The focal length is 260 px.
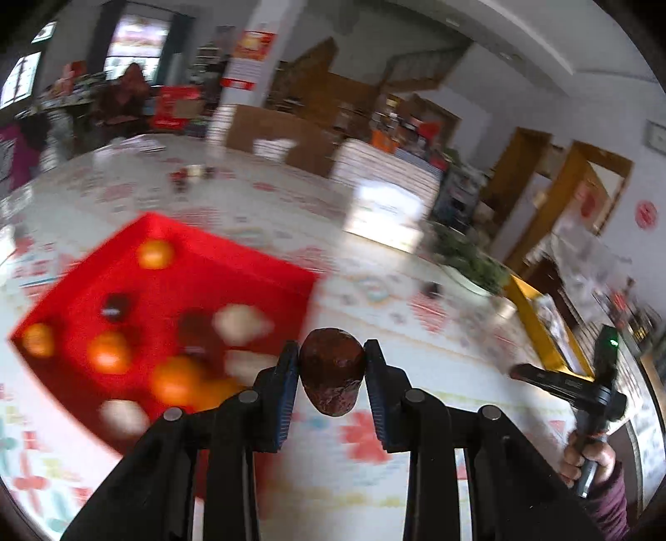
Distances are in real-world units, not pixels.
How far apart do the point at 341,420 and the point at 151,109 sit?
3.621 m

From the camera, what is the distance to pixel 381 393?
7.9 centimetres

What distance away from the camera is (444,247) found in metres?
0.497

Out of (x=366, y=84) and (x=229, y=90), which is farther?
(x=366, y=84)

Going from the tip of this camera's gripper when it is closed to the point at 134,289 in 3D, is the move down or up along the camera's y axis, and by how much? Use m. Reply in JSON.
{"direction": "up", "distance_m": 0.026}

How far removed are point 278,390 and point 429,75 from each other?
16.628ft

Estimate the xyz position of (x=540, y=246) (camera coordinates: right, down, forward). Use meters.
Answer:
(1.572, -0.256, 1.449)

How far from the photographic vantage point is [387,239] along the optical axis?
44.8 cm

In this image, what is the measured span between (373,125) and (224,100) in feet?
5.136

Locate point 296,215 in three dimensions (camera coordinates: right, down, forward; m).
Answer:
(-0.060, -0.112, 0.432)

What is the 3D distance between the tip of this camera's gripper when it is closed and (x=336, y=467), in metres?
0.105

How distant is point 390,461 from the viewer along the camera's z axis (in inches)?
6.55

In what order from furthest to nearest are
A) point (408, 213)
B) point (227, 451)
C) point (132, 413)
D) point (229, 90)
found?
point (229, 90)
point (408, 213)
point (132, 413)
point (227, 451)

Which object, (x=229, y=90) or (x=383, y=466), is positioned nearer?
(x=383, y=466)

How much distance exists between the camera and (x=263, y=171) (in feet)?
1.825

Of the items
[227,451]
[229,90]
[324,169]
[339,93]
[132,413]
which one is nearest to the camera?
[227,451]

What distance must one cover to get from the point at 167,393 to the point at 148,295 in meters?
0.115

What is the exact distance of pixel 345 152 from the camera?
0.823 m

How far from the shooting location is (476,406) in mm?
238

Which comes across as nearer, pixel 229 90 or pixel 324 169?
pixel 324 169

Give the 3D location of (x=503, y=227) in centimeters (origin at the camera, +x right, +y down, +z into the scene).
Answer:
(218.6, -67.3, 269.5)

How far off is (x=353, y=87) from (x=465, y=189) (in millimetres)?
2395

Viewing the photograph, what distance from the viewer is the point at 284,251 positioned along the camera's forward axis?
1.104 feet

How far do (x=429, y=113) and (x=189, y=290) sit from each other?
479.2cm

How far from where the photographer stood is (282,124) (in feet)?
2.499

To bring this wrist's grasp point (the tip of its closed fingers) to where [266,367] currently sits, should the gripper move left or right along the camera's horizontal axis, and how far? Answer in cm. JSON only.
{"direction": "left", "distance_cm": 4.6}

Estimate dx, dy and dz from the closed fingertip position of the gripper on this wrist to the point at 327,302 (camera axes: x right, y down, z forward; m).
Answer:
(-0.004, -0.010, 0.159)
